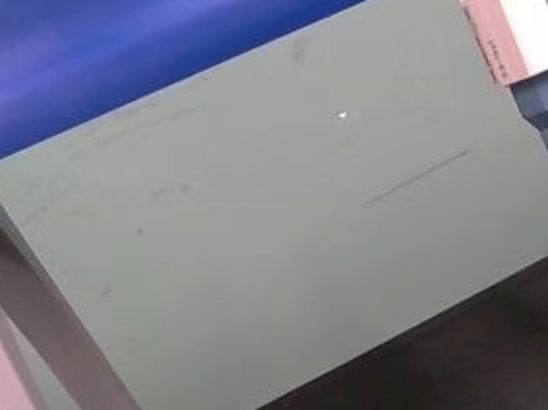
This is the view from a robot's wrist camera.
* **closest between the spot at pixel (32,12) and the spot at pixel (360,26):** the spot at pixel (32,12)
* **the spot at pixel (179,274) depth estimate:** 68.1 centimetres
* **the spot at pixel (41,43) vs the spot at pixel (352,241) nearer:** the spot at pixel (41,43)
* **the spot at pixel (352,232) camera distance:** 69.2 centimetres
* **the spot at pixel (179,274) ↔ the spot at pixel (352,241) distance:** 15.6 centimetres
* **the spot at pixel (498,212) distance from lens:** 70.4 centimetres
